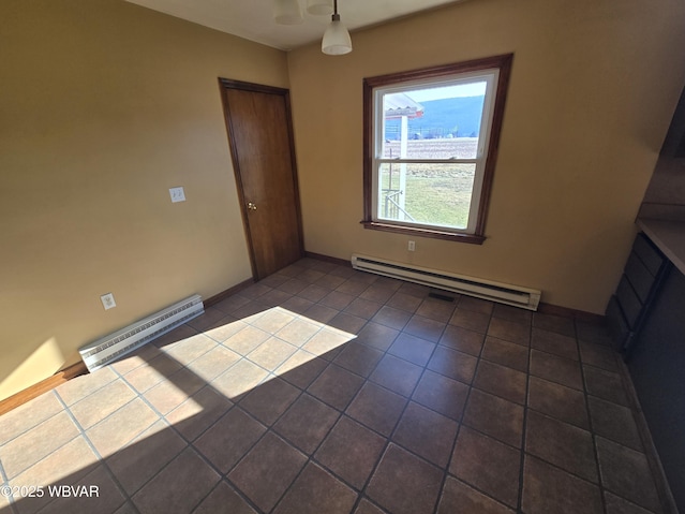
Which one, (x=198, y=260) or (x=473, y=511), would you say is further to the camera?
(x=198, y=260)

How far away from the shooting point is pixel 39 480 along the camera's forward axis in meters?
1.39

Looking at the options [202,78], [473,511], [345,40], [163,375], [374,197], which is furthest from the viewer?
[374,197]

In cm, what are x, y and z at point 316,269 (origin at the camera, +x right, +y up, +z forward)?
(-32, -16, 355)

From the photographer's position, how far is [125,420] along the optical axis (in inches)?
66.0

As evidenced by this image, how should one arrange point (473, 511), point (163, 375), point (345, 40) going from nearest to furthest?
point (473, 511), point (345, 40), point (163, 375)

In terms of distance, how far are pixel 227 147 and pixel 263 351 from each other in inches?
75.2

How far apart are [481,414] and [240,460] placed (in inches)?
52.0

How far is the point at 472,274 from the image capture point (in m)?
2.74

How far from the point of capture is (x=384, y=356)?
2.07m

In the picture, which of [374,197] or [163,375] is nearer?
[163,375]

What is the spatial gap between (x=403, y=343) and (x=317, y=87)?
105 inches

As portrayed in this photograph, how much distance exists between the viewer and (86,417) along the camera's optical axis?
1.71 metres

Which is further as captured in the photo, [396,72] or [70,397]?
[396,72]

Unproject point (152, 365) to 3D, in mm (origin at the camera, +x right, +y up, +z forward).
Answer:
(-1385, -793, 2085)

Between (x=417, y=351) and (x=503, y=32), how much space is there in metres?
2.39

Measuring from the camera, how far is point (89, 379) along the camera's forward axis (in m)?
1.99

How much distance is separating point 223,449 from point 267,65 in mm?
3250

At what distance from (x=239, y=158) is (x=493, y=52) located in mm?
2331

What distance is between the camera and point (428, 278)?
2.92 meters

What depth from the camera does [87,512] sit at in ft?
4.13

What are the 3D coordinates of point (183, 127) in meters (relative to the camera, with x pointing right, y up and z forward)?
(-1.32, 1.08, 2.38)

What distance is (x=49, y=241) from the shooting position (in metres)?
1.81
